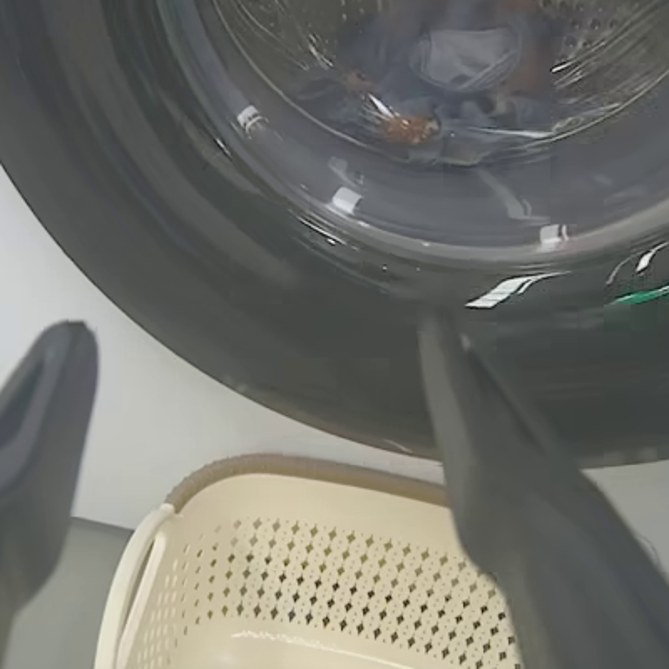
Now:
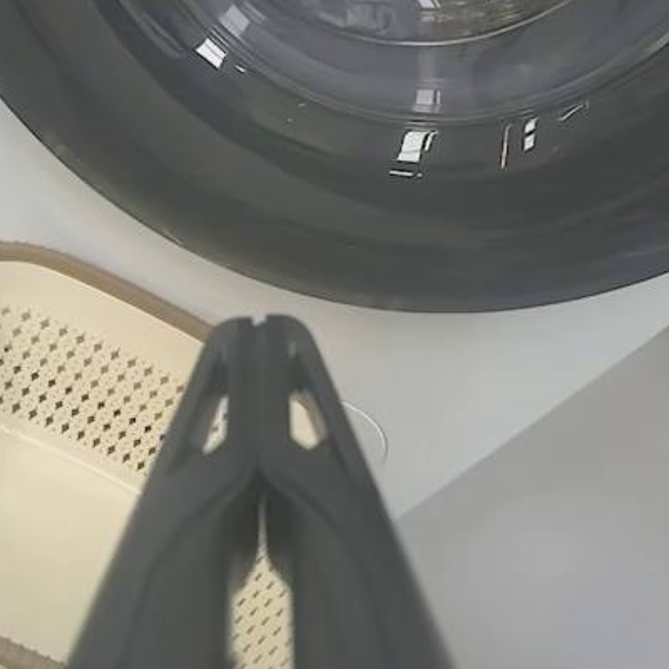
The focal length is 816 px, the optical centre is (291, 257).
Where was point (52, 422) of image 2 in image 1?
[312, 618]
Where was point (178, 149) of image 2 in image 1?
[346, 337]
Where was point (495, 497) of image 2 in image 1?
out of view
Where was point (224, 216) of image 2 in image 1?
[411, 385]
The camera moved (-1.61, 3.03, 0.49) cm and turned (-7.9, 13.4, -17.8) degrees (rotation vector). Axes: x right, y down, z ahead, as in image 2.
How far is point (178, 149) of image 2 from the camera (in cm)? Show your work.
Same point in image 1: (346, 337)
Lens distortion: small
Corrected for the turn = (346, 337) rotated by (7.9, -13.4, 17.8) degrees = (147, 209)
Shift in y = 209 - 149 = 60 px
Pixels from centre = 209 - 257 = -48 px
Depth = (focal length * move down - pixels from centre * move ahead) / shift = (816 * 3.03 - (-48) * 0.49) / 60 = (2472.48 - (-23.52)) / 60 = 2496 / 60 = 41.6 cm
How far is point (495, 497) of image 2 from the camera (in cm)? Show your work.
Same point in image 1: out of view, so can't triangulate
Estimated depth: about 81.9 cm
